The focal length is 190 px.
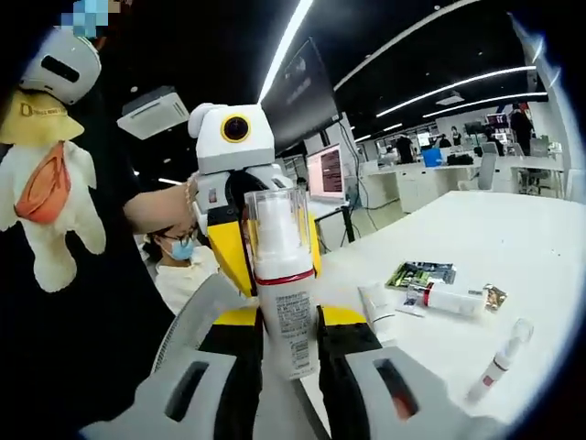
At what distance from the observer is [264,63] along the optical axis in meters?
2.047

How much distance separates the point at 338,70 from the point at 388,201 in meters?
2.735

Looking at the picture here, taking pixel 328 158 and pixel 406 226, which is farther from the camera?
pixel 328 158

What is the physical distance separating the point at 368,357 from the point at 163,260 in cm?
81.9

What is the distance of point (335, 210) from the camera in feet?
2.377

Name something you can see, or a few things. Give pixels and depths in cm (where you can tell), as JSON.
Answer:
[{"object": "red band", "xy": [285, 279]}, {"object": "white tube", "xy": [377, 313], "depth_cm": 28.5}, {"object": "red-banded tube", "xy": [453, 299]}, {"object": "table", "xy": [513, 238]}, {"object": "green packet", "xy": [419, 273], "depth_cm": 36.5}, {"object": "slim spray bottle", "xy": [499, 362]}]

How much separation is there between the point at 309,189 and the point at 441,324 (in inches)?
35.69

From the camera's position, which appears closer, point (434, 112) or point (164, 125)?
point (164, 125)

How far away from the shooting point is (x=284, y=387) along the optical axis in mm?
212

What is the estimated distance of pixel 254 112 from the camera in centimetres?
15.9

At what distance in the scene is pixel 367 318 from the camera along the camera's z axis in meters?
0.315

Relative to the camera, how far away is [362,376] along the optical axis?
0.147 feet

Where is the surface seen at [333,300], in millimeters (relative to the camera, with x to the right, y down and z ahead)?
(100, 181, 409)

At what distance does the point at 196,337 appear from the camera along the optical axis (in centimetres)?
21.0

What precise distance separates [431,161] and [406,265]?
2.584m

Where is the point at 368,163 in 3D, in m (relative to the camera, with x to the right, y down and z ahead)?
(1.555, -1.132, 3.504)

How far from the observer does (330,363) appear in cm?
5.8

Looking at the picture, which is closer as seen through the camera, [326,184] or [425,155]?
[326,184]
